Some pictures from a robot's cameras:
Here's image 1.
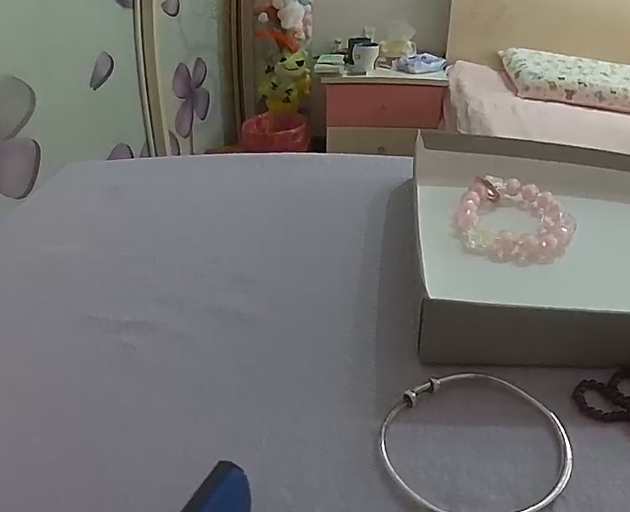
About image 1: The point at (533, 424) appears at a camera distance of 0.180 m.
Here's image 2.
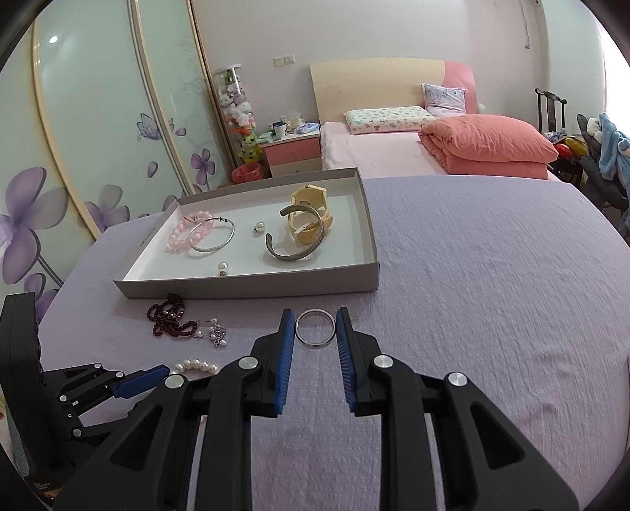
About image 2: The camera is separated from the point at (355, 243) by 0.266 m.
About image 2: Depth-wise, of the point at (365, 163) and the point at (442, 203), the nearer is the point at (442, 203).
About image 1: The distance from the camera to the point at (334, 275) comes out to 0.275 m.
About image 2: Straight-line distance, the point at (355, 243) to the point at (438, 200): 0.147 m.
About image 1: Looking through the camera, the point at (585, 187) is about 0.346 m away.
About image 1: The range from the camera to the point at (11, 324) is 0.263 m.
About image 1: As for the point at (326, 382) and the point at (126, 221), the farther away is the point at (126, 221).
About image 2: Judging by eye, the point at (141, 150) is 1.003 m from the camera.
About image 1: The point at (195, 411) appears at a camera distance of 0.202 m.
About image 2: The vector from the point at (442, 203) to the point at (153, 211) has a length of 1.368 m.
